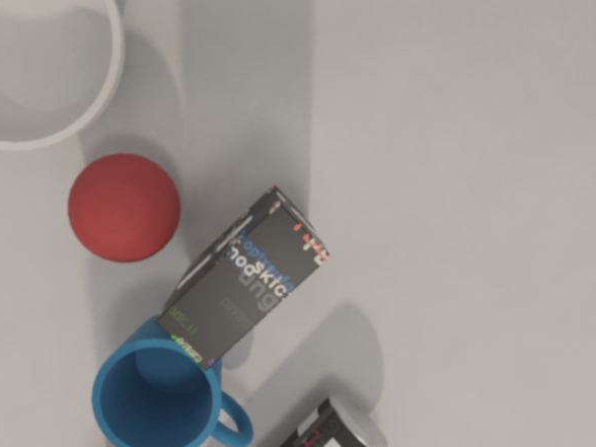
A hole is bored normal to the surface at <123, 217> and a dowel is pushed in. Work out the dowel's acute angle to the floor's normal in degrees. 10
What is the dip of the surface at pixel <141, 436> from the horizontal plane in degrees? 86
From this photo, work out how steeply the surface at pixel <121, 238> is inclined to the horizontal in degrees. 26
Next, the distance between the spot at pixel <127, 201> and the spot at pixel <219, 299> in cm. 9.8
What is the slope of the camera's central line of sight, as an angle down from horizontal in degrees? 82
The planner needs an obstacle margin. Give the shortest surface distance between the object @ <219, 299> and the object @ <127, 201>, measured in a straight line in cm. 2.0
